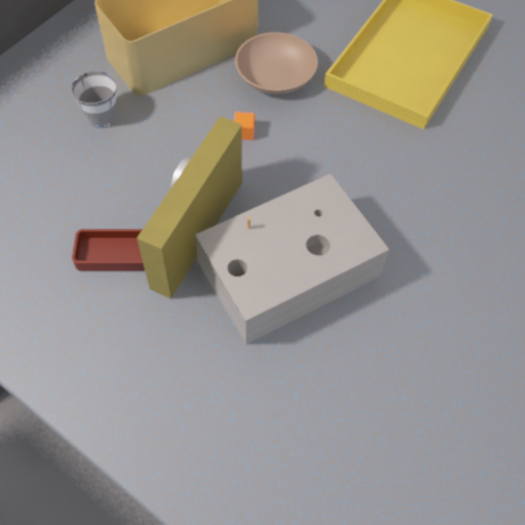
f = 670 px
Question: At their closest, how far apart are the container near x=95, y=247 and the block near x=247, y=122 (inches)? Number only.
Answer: 8.3

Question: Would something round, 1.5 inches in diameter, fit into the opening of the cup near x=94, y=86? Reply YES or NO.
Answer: YES

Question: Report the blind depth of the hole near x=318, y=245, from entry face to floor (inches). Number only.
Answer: 1.0

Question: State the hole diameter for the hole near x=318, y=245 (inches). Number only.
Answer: 1.2

